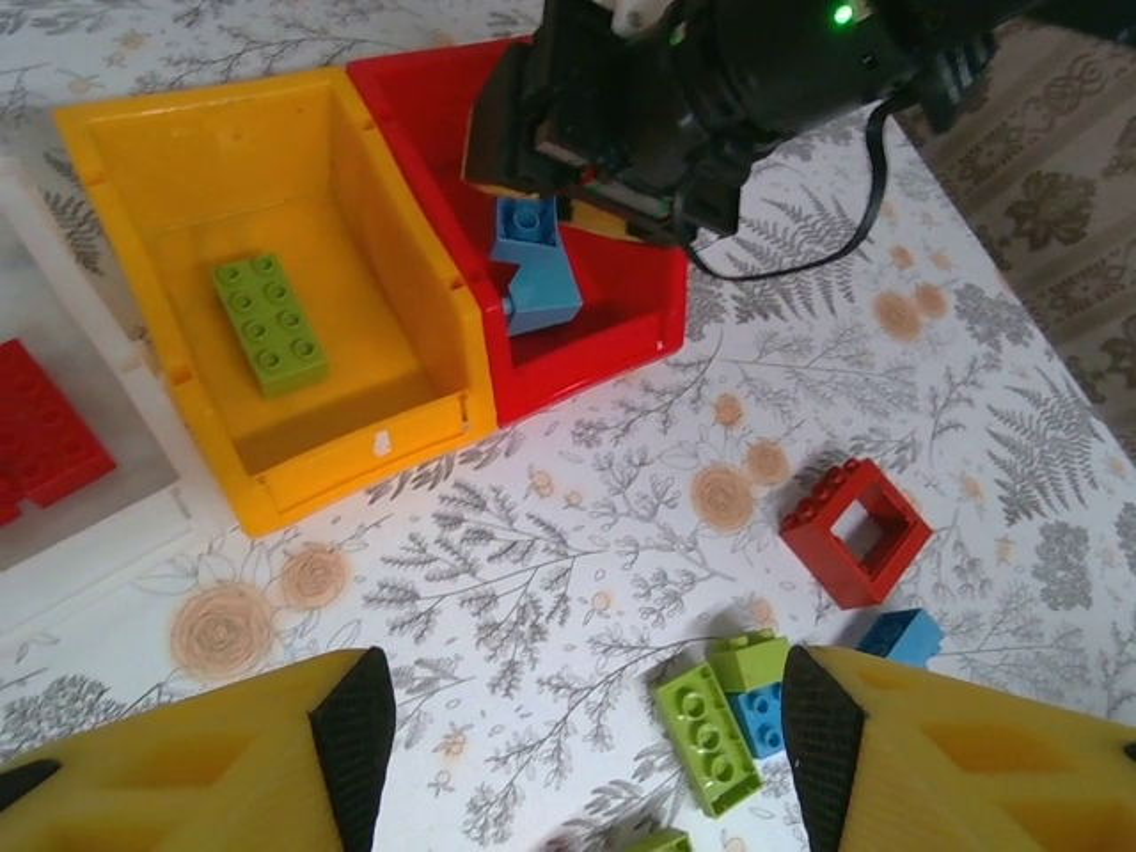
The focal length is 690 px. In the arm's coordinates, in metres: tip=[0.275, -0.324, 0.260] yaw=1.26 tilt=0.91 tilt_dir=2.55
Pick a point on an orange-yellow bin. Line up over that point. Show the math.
Orange-yellow bin: at (203, 178)
Going straight down, the gripper lands at: (397, 714)
Gap right in the picture ~ -0.115 m
Gap up in the picture ~ 0.232 m
Picture right, in the arm's axes = (cos(yaw), sin(yaw)) = (cos(1.26), sin(1.26)) = (0.306, 0.952)
Picture up, in the arm's axes = (-sin(yaw), cos(yaw)) = (-0.952, 0.306)
Move = gap right * picture right + gap up * picture up = -0.115 * (0.306, 0.952) + 0.232 * (-0.952, 0.306) = (-0.256, -0.038) m
New position = tip + move = (0.275, -0.324) + (-0.256, -0.038) = (0.019, -0.362) m
Distance to move = sqrt((-0.256)**2 + (-0.038)**2) = 0.259 m
Lined up before the move (within 0.02 m)? 0.259 >= 0.02, so no
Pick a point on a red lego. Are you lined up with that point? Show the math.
Red lego: at (858, 584)
Going straight down, the gripper lands at: (397, 714)
Gap right in the picture ~ 0.238 m
Gap up in the picture ~ 0.065 m
Picture right, in the arm's axes = (cos(yaw), sin(yaw)) = (cos(1.26), sin(1.26)) = (0.306, 0.952)
Picture up, in the arm's axes = (-sin(yaw), cos(yaw)) = (-0.952, 0.306)
Move = gap right * picture right + gap up * picture up = 0.238 * (0.306, 0.952) + 0.065 * (-0.952, 0.306) = (0.011, 0.246) m
New position = tip + move = (0.275, -0.324) + (0.011, 0.246) = (0.286, -0.078) m
Distance to move = sqrt(0.011**2 + 0.246**2) = 0.246 m
Lined up (within 0.02 m)? 0.246 >= 0.02, so no
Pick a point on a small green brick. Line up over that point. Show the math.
Small green brick: at (748, 661)
Going straight down, the gripper lands at: (397, 714)
Gap right in the picture ~ 0.161 m
Gap up in the picture ~ 0.023 m
Picture right, in the arm's axes = (cos(yaw), sin(yaw)) = (cos(1.26), sin(1.26)) = (0.306, 0.952)
Picture up, in the arm's axes = (-sin(yaw), cos(yaw)) = (-0.952, 0.306)
Move = gap right * picture right + gap up * picture up = 0.161 * (0.306, 0.952) + 0.023 * (-0.952, 0.306) = (0.027, 0.160) m
New position = tip + move = (0.275, -0.324) + (0.027, 0.160) = (0.302, -0.164) m
Distance to move = sqrt(0.027**2 + 0.160**2) = 0.162 m
Lined up before the move (within 0.02 m)? 0.162 >= 0.02, so no
